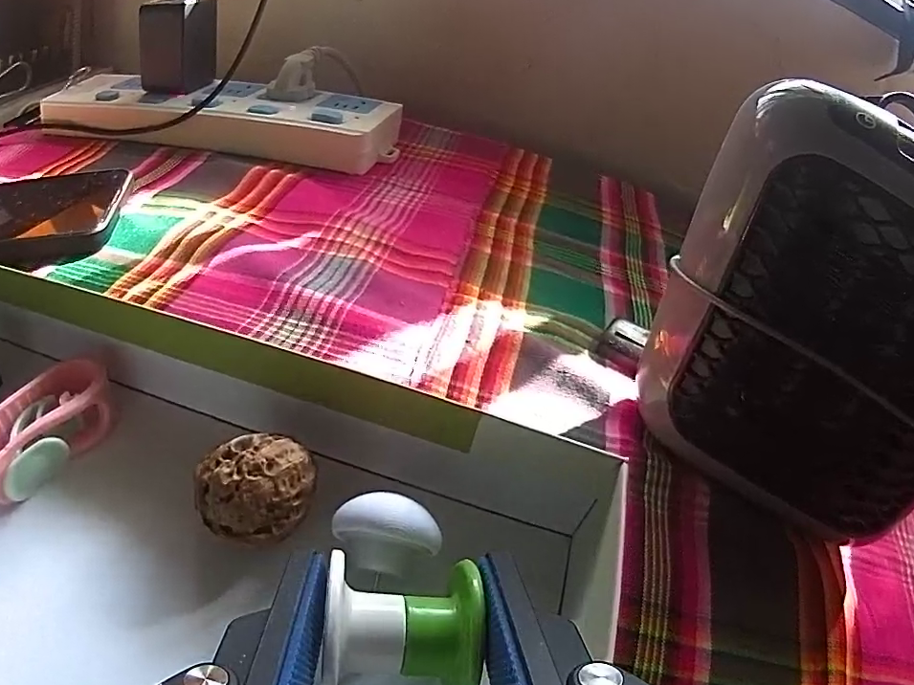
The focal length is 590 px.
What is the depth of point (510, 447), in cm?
14.2
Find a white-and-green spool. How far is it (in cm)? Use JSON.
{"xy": [400, 629], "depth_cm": 10.6}
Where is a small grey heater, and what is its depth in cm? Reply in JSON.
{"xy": [850, 323], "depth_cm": 12.2}
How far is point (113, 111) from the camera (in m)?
0.314
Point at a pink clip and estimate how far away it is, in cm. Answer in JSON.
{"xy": [46, 429], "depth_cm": 14.1}
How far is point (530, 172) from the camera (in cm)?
35.0
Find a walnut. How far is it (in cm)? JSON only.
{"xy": [254, 488], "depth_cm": 12.6}
